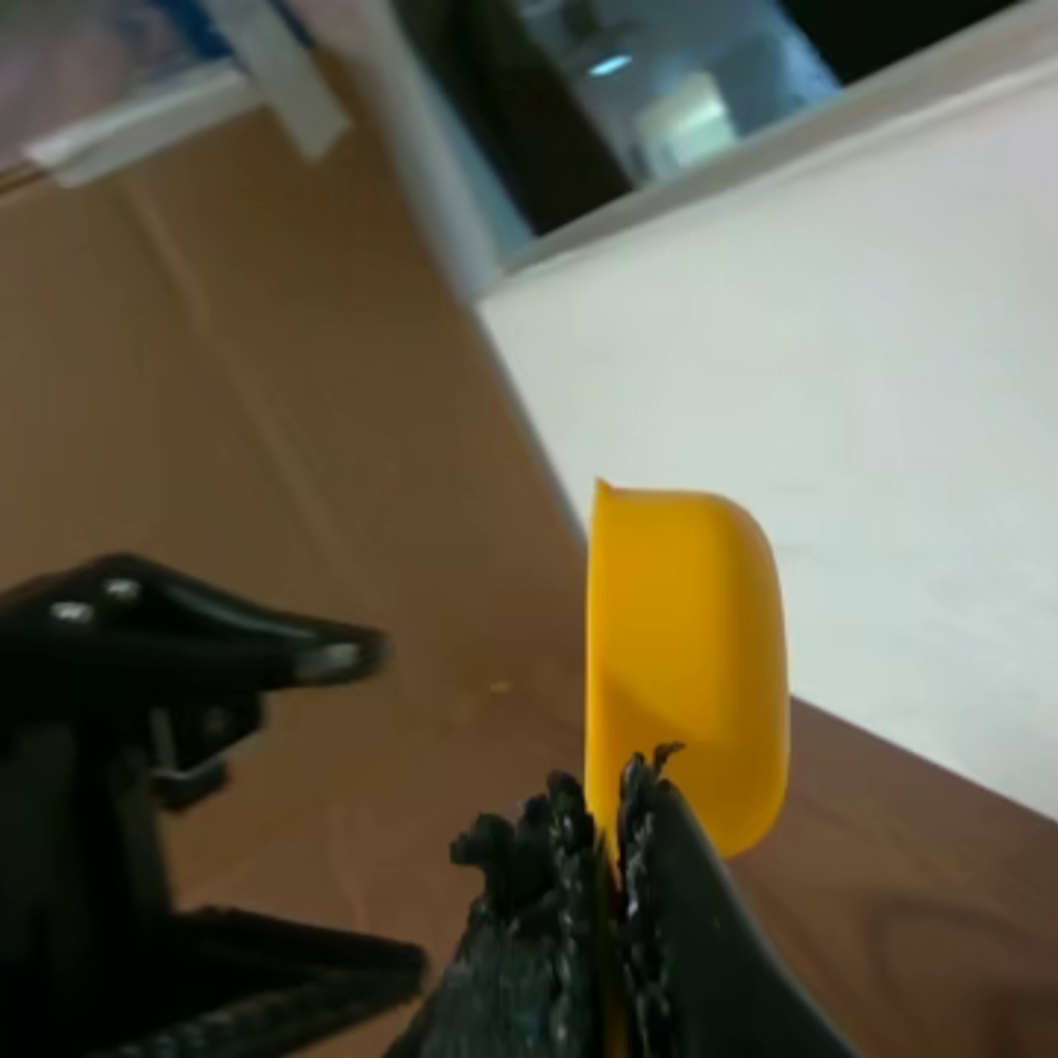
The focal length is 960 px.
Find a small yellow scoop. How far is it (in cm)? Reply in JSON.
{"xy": [686, 656], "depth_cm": 12.2}
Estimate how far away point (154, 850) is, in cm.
24.4
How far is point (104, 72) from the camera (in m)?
0.764
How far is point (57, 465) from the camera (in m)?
0.780
